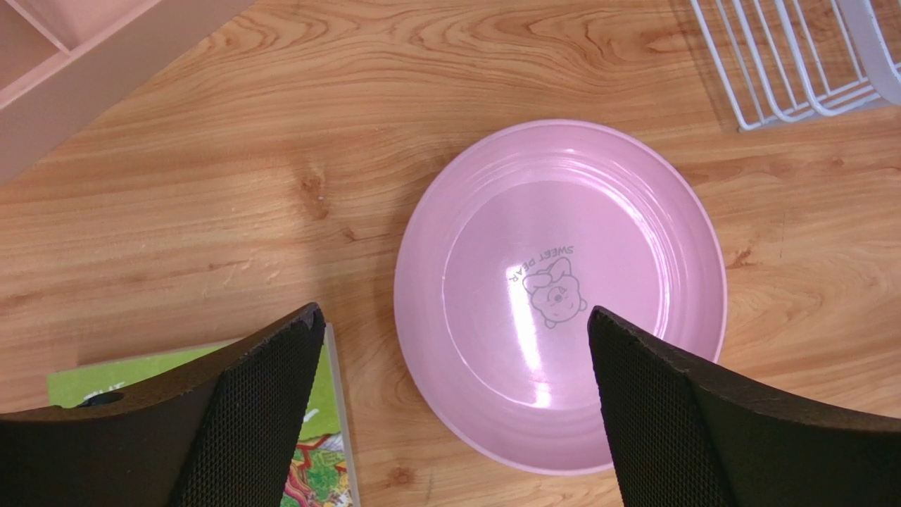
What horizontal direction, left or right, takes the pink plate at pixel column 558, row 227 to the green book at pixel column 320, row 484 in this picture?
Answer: left
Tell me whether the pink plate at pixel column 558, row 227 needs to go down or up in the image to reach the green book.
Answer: down
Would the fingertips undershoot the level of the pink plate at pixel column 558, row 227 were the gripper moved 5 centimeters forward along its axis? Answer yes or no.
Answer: yes
